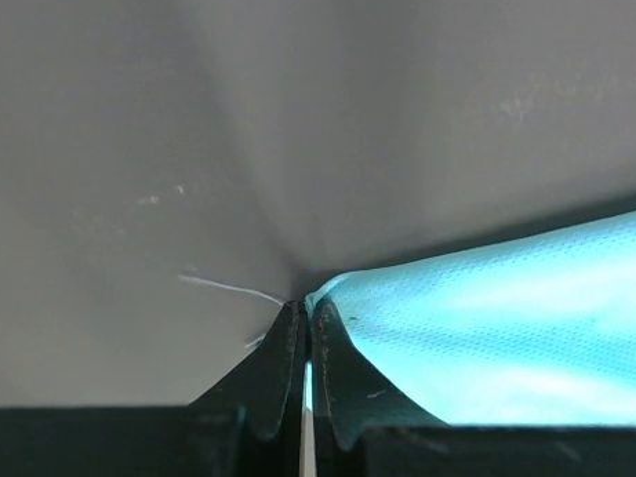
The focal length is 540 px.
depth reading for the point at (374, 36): 0.115 meters
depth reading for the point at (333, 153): 0.129 meters
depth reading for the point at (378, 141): 0.127 meters
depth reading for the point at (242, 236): 0.140 meters
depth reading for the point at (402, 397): 0.085 meters
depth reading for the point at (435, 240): 0.141 meters
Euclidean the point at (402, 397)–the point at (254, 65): 0.077 meters
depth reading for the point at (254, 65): 0.118 meters
